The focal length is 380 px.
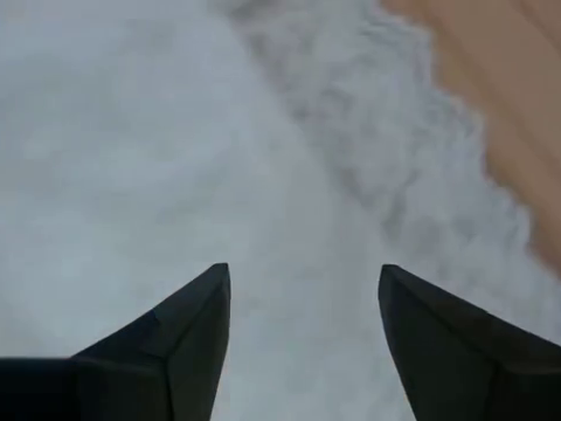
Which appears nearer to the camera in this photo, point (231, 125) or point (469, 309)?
point (469, 309)

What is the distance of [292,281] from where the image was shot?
21.9cm

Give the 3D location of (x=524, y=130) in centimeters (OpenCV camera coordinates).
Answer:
(12.9, -4.2, 20.4)

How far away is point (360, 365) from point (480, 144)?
0.14 m

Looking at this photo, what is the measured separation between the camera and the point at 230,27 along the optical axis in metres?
0.24

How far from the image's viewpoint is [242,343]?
0.22 meters

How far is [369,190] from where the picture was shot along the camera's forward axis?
21.6 cm

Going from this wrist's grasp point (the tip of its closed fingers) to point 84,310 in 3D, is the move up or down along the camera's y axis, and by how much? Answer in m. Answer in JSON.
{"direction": "down", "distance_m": 0.046}

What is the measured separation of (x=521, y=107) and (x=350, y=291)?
13.5 centimetres

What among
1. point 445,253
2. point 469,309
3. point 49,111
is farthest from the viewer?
point 49,111

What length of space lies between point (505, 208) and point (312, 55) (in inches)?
5.45

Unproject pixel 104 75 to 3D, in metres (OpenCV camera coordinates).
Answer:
(-0.121, -0.093, 0.258)

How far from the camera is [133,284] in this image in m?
0.24

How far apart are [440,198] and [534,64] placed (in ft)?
0.29

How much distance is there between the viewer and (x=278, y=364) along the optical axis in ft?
0.71

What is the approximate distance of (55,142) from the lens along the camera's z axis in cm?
25.9

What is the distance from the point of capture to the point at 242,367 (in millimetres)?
219

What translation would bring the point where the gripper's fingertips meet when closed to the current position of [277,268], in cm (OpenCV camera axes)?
(-1.0, 1.4, 11.2)

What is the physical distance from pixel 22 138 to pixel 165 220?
0.13 metres

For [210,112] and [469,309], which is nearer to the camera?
[469,309]

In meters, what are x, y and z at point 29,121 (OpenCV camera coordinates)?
(-0.179, -0.064, 0.265)

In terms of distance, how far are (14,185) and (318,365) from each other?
0.24 meters

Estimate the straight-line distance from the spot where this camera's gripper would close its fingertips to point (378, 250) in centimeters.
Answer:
11.2

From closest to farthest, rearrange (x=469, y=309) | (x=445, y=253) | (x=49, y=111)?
(x=469, y=309) → (x=445, y=253) → (x=49, y=111)

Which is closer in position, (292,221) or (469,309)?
(469,309)

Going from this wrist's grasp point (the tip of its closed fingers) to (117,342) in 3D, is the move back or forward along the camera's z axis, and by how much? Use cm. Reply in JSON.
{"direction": "back", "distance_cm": 4.8}

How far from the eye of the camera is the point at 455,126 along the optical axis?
0.21 meters
